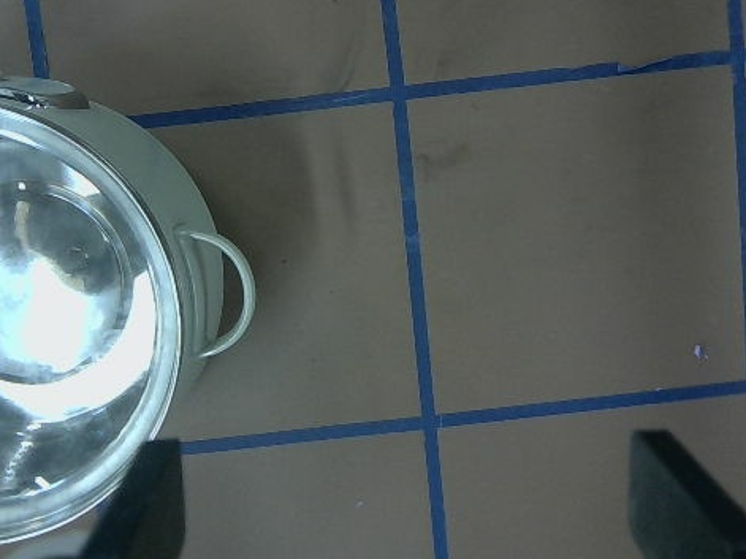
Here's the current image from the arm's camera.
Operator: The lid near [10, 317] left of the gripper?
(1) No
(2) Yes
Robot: (2)
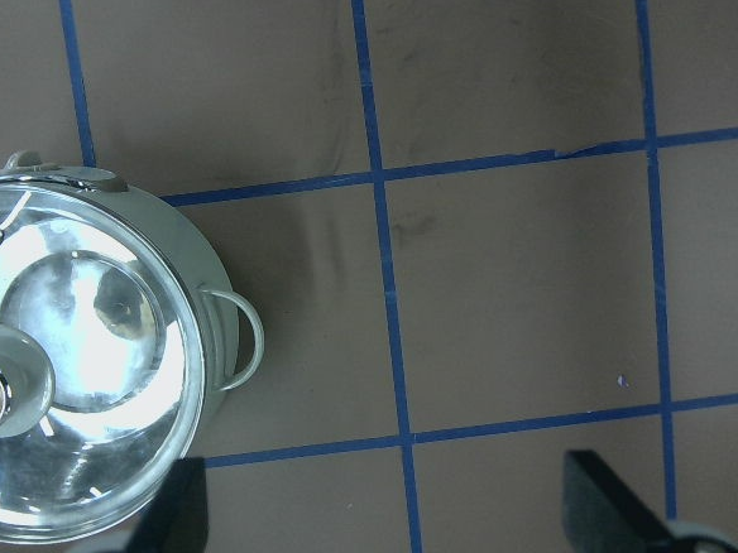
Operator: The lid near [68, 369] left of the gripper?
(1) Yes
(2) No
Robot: (1)
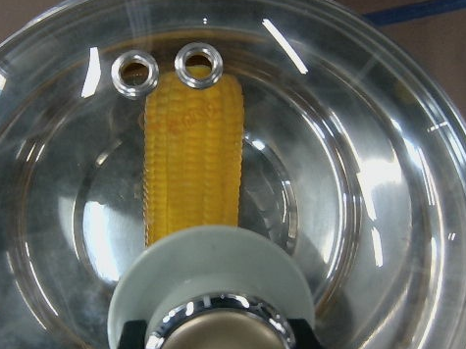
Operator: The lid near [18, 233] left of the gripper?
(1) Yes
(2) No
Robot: (1)
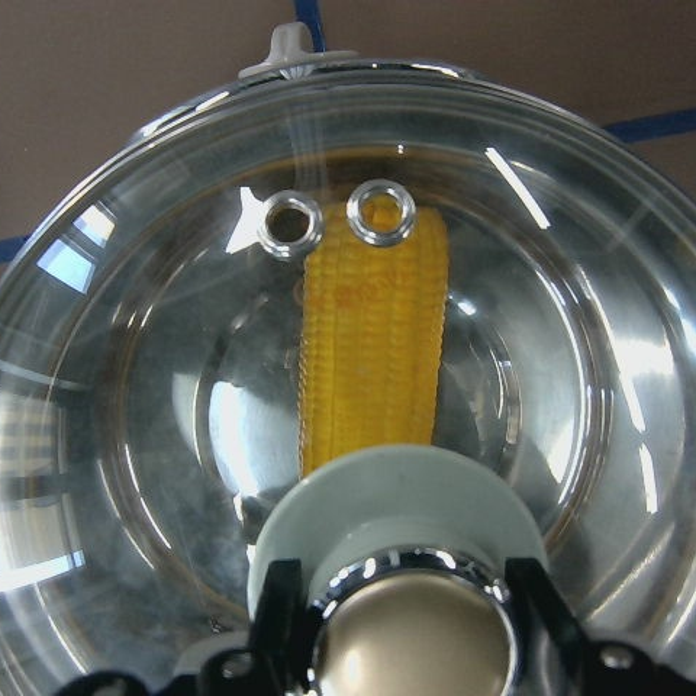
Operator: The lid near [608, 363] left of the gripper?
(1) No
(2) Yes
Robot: (1)
